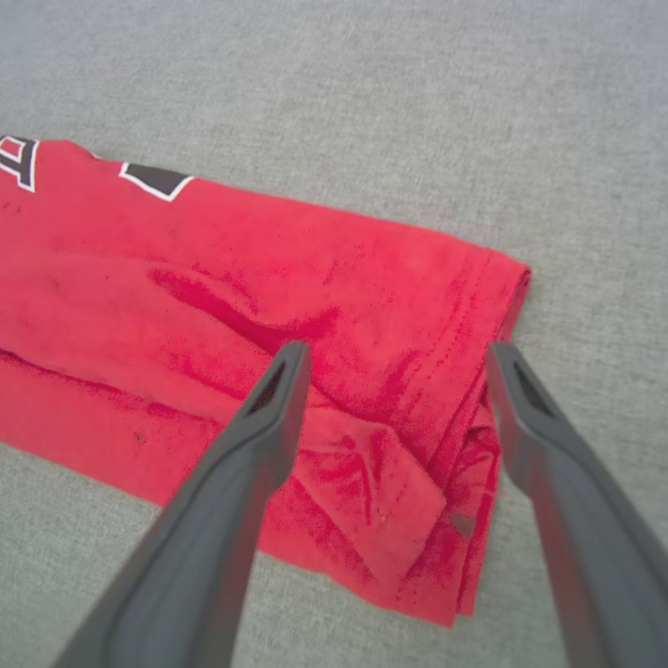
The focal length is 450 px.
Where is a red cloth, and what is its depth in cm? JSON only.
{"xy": [87, 289], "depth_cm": 17.6}
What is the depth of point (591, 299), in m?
0.16
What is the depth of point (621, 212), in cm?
17.0
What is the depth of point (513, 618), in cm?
13.6
